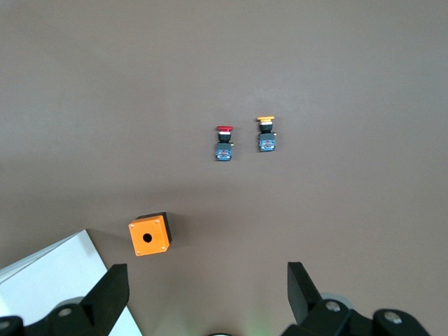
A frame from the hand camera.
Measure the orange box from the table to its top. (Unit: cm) 6 cm
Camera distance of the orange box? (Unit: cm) 61 cm
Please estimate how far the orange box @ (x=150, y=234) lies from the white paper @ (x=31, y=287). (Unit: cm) 23 cm
